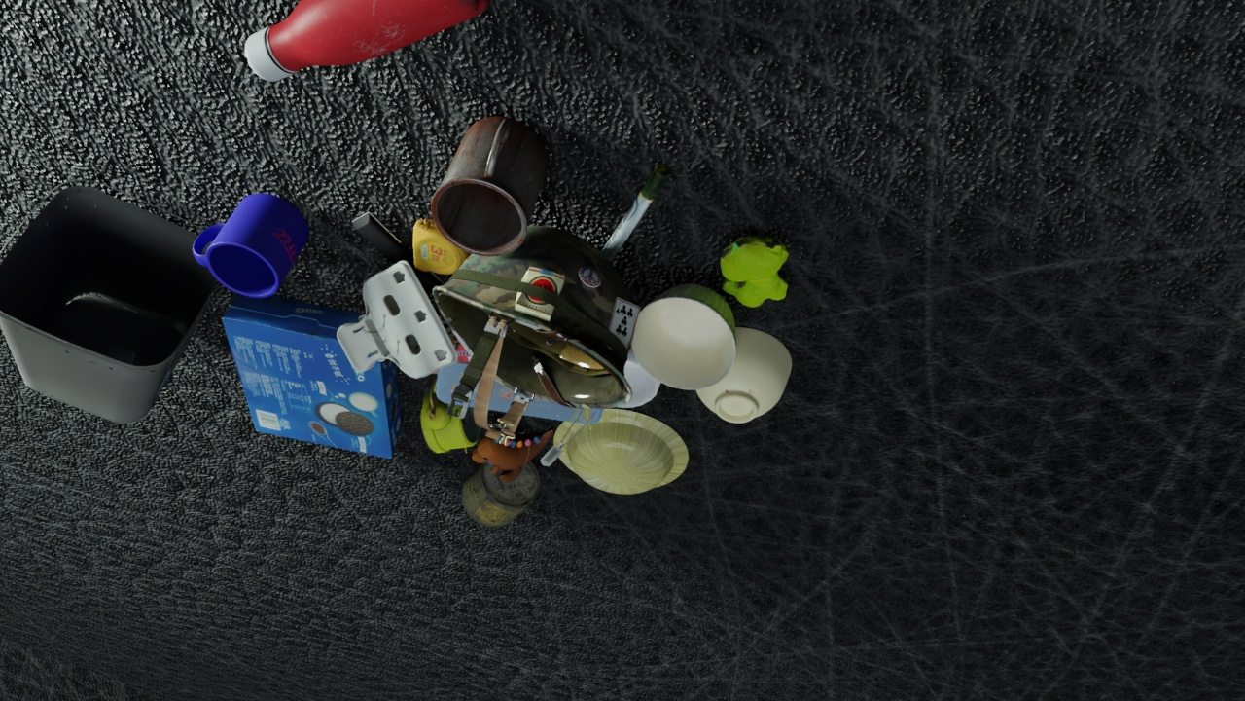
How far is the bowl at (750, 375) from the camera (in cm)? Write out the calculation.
Opposite edges: (774, 336), (723, 420)
True size ≈ 11.1 cm
Size in pixels = √((774 − 723)² + (420 − 336)²) = 98 px
Focal length ≈ 890 px
Distance from the camera = focal length × true size ÷ size in pixels = 890 × 11.1 ÷ 98 = 100.8 cm
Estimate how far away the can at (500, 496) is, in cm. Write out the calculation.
Opposite edges: (461, 492), (538, 492)
True size ≈ 10.9 cm
Size in pixels = 538 − 461 = 77 px
Distance from the camera = focal length × true size ÷ size in pixels = 890 × 10.9 ÷ 77 = 126.0 cm
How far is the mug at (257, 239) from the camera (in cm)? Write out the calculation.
Opposite edges: (294, 205), (220, 283)
True size ≈ 11.8 cm
Size in pixels = √((294 − 220)² + (283 − 205)²) = 108 px
Distance from the camera = focal length × true size ÷ size in pixels = 890 × 11.8 ÷ 108 = 97.2 cm
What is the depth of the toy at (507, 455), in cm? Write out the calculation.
Opposite edges: (472, 449), (549, 441)
True size ≈ 10.3 cm
Size in pixels = √((549 − 472)² + (449 − 441)²) = 77 px
Distance from the camera = focal length × true size ÷ size in pixels = 890 × 10.3 ÷ 77 = 119.1 cm
